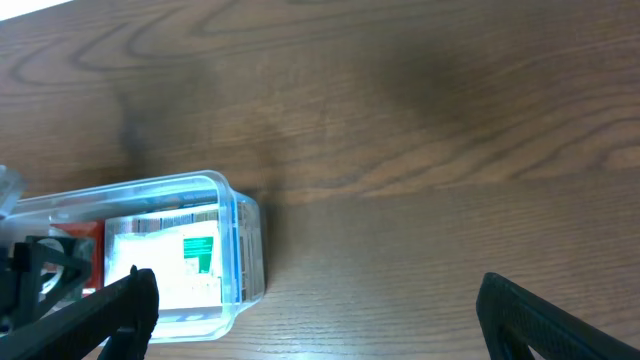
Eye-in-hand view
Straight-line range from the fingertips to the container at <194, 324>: 23.9 cm.
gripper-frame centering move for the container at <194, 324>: 10.9 cm left; 16.5 cm down.
